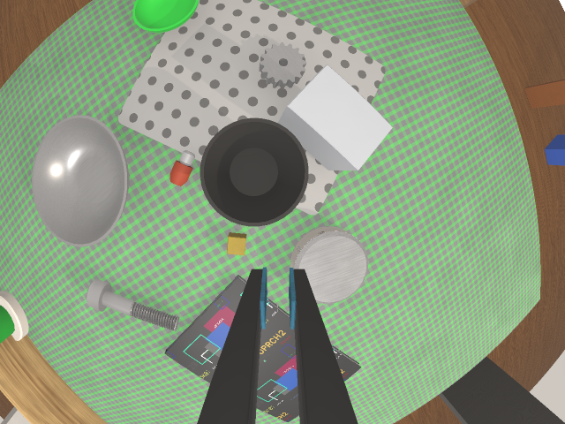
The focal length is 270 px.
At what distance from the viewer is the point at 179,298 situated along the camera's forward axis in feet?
0.983

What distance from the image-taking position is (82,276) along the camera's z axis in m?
0.281

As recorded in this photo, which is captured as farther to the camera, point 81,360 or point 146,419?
point 146,419

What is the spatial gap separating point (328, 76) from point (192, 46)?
17.4 centimetres

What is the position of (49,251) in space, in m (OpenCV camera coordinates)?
(-0.323, 0.055, 0.269)

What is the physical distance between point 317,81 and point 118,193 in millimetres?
240

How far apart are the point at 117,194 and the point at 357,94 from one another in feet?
0.886

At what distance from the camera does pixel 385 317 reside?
0.337 m

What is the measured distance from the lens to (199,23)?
0.250m

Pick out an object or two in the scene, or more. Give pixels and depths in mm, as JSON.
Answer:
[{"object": "can", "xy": [331, 263], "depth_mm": 276}, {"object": "cup", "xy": [254, 172], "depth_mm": 281}, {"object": "block", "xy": [237, 244], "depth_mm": 277}, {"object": "bowl", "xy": [80, 180], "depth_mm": 260}, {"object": "bolt", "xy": [105, 298], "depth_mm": 262}, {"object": "box", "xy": [335, 122], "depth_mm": 198}]

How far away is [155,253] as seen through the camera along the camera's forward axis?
28.8cm

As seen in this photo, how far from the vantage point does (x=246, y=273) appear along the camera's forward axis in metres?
0.304

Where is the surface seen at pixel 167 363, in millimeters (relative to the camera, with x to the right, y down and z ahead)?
(-163, 215, 312)

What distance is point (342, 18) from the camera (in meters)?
0.269

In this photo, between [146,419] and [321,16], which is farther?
[146,419]

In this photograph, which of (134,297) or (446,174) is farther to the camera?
(446,174)

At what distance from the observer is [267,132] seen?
0.213 meters

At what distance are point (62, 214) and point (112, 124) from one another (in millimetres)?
124
